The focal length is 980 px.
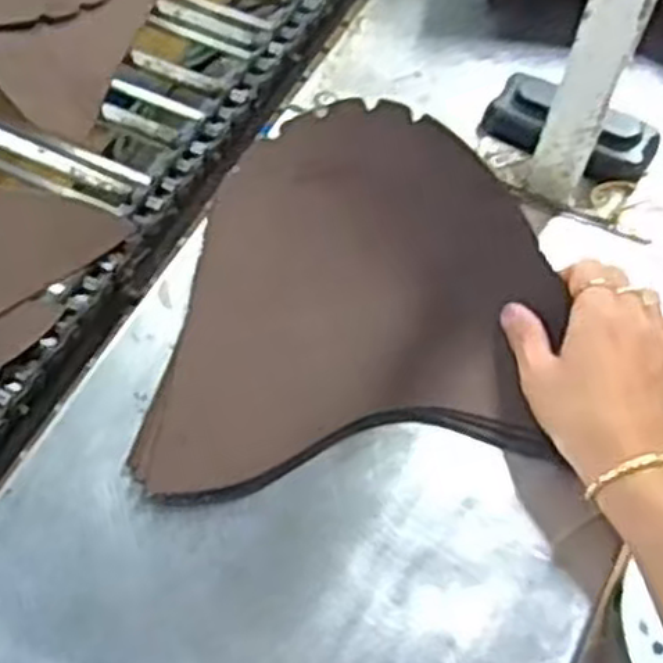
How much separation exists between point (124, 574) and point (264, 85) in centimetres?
38.6

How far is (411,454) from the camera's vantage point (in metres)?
0.534

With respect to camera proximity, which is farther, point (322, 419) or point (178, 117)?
point (178, 117)

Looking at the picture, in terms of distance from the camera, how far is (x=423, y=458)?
1.748 feet

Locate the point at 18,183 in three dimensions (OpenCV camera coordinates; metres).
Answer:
(-0.209, -0.098, 0.645)

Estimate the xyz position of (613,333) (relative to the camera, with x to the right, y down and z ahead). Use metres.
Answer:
(0.140, 0.003, 0.517)

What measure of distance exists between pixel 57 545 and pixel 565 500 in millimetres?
267

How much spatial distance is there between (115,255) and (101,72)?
0.549ft

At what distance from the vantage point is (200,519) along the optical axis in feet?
1.653

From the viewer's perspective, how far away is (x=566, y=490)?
1.740ft

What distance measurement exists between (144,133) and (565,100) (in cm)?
27.4

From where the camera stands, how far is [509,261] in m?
0.574

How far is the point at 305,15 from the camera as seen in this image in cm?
76.3

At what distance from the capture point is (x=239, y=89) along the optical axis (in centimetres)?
71.6

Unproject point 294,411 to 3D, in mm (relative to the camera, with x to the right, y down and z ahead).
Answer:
(-21, 45, 541)

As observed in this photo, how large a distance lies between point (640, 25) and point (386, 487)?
0.275 m

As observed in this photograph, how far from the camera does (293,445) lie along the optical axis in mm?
530

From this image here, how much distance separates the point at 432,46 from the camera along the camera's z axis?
732 mm

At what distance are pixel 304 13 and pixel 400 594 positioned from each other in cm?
46.5
